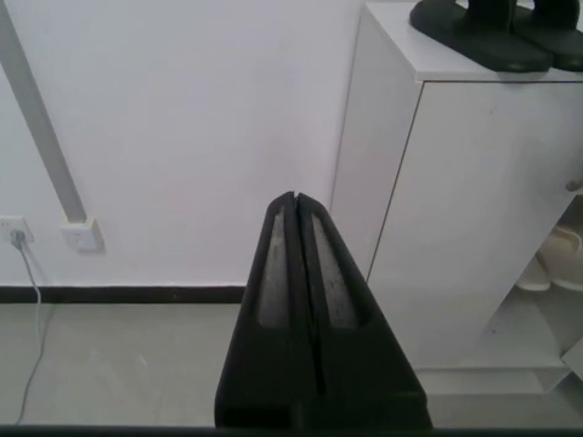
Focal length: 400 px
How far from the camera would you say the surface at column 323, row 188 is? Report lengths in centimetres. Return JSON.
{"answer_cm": 72.0}

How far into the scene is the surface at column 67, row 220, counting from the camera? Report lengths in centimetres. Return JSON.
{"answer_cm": 70.8}

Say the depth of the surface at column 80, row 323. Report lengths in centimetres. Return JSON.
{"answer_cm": 84.3}

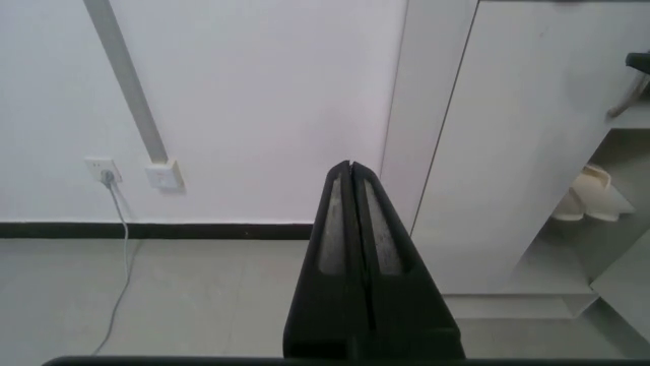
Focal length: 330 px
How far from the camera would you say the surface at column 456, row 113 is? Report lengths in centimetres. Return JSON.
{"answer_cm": 37.6}

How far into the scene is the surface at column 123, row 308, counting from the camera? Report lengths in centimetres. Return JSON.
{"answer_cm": 74.7}

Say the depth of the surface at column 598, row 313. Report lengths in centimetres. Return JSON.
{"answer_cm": 76.4}

